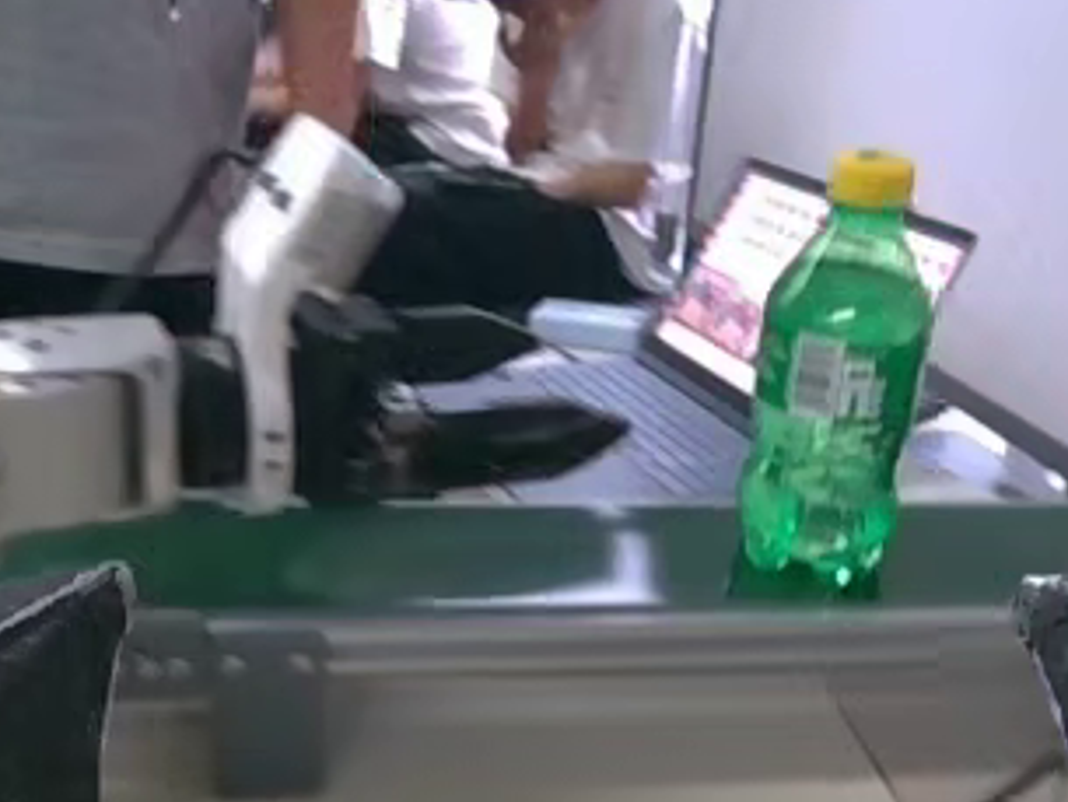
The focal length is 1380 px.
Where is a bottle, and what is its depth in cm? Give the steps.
Position in the image: (852, 309)
Edges: (800, 572), (879, 155)
Size in the image = sqrt((879 - 800)**2 + (572 - 155)**2) = 424 px
Real size ~ 16.1 cm
Depth = focal length * real size / size in the image = 1380 * 16.1 / 424 = 52.4 cm
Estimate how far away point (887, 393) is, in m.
0.505
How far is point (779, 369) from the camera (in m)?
0.513
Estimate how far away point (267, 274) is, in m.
0.418
